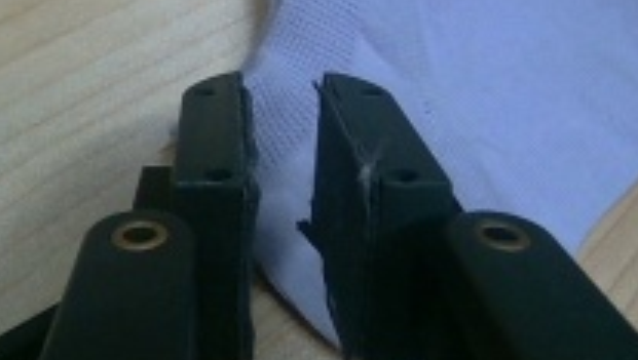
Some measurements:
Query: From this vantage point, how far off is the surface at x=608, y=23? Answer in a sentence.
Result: The surface at x=608, y=23 lies at roughly 170 millimetres from the camera.
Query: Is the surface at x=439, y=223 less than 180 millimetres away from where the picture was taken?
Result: Yes.
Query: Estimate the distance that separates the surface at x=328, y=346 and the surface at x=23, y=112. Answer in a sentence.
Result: A straight line from the surface at x=328, y=346 to the surface at x=23, y=112 would be 67 millimetres long.
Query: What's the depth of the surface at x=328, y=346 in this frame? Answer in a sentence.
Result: From the lens, the surface at x=328, y=346 is about 118 millimetres away.
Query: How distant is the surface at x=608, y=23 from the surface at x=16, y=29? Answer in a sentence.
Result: The distance of the surface at x=16, y=29 from the surface at x=608, y=23 is about 137 millimetres.
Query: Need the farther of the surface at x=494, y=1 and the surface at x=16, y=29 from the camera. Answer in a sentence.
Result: In this photo, of the surface at x=494, y=1 and the surface at x=16, y=29, the more distant one is the surface at x=494, y=1.
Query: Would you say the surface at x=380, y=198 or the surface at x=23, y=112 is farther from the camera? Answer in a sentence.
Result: Depth comparison of the surface at x=380, y=198 and the surface at x=23, y=112: the farther is the surface at x=23, y=112.
